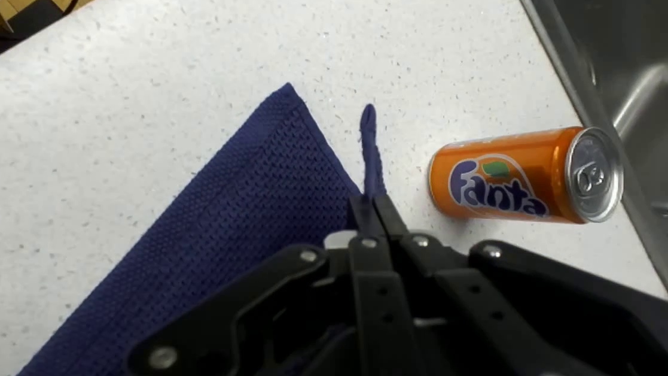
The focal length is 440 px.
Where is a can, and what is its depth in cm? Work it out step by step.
Position in the image: (535, 176)
Endpoints: (526, 133), (526, 220)
Apparent span = 220 - 133 = 87 px
Physical span ~ 5.3 cm
Distance = focal length * physical span / apparent span = 440 * 5.3 / 87 = 26.8 cm
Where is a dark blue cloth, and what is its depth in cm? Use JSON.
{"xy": [261, 201], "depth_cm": 26.1}
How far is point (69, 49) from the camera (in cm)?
21.9
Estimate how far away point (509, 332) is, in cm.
8.2
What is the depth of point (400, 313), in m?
0.09
